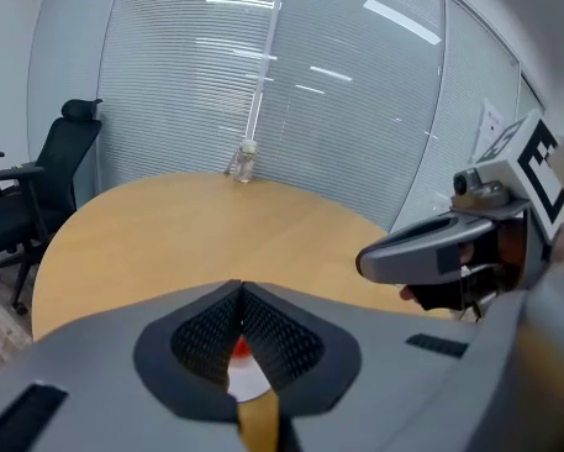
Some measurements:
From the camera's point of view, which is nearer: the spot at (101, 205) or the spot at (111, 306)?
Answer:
the spot at (111, 306)
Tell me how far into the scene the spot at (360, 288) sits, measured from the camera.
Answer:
39.6 centimetres
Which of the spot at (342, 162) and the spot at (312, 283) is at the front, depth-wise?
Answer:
the spot at (312, 283)
